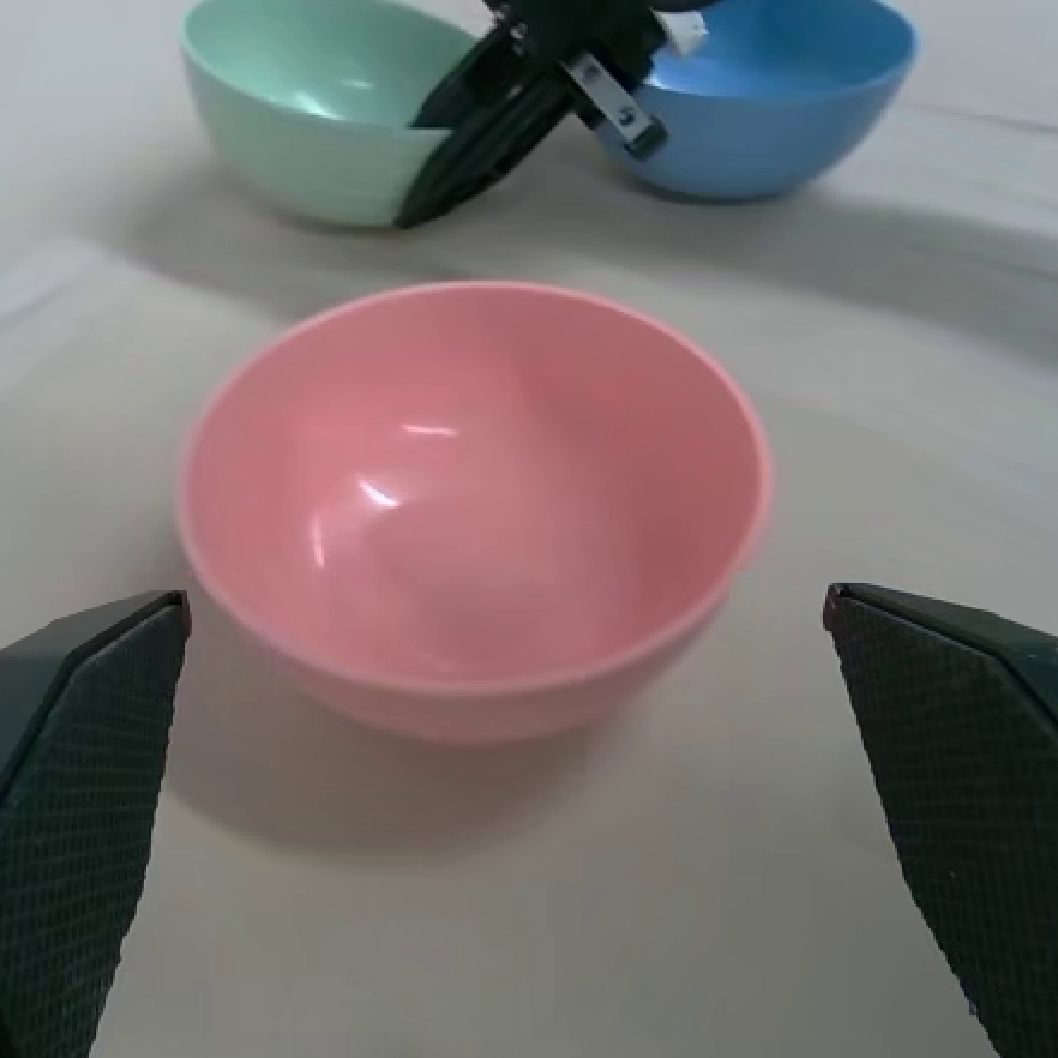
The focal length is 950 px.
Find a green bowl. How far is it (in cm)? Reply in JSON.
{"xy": [313, 77], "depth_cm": 39.6}
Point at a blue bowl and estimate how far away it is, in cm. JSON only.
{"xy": [802, 63], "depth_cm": 39.9}
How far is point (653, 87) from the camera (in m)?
0.331
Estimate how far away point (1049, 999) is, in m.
0.068
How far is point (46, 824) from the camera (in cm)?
6.7
